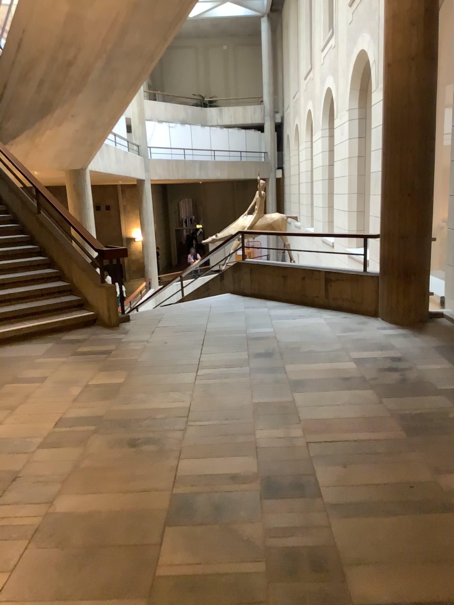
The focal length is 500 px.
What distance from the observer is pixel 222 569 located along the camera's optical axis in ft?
6.66

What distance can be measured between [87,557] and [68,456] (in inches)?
36.8

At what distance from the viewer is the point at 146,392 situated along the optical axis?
393 centimetres

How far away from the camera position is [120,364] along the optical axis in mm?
4656

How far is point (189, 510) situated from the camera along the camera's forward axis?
2.42 m

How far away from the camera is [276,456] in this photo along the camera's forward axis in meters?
2.89

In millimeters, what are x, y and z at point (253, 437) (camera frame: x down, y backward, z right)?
(881, -3131, 168)

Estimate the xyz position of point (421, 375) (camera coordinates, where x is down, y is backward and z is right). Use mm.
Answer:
(631, -3967, 1538)

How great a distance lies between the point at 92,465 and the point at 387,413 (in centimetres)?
191

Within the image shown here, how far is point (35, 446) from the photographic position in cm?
311

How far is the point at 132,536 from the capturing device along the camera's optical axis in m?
2.25

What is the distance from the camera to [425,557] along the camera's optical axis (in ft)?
6.72

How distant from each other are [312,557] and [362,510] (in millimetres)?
414

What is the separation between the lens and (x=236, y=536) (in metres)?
2.22

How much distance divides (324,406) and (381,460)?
771mm

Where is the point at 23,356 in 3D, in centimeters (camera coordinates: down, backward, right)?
(60, -492, -198)
